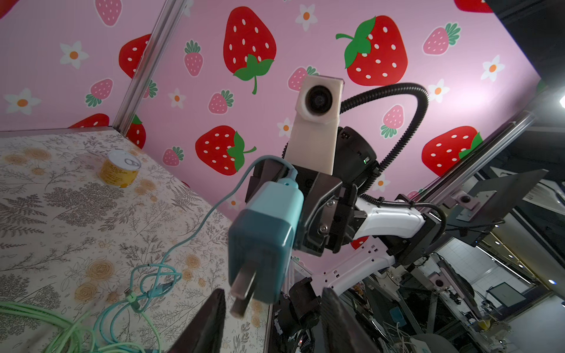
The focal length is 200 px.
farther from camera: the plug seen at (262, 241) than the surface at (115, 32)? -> no
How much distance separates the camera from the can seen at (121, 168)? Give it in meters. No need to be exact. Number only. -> 0.49
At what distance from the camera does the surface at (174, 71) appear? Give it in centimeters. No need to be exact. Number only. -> 66
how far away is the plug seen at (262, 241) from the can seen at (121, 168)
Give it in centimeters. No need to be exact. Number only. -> 55
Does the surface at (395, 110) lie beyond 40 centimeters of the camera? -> yes
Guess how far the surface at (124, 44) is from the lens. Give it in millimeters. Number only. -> 562
